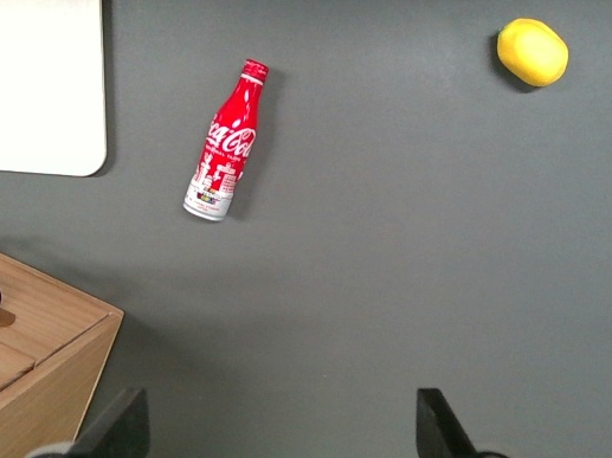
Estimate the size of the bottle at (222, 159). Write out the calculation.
Real size ≈ 18.6 cm
Opposite edges: (202, 216), (257, 62)
Size in the image = √((257 − 202)² + (216 − 62)²) = 164 px
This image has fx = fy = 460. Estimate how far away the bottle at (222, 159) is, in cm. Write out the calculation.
Depth = focal length × real size ÷ size in the image = 460 × 18.6 ÷ 164 = 52.2 cm
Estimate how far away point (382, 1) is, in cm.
51.6
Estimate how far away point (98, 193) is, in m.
0.59
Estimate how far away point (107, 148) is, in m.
0.57
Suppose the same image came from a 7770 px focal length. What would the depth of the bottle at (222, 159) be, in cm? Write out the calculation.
Depth = focal length × real size ÷ size in the image = 7770 × 18.6 ÷ 164 = 881.2 cm
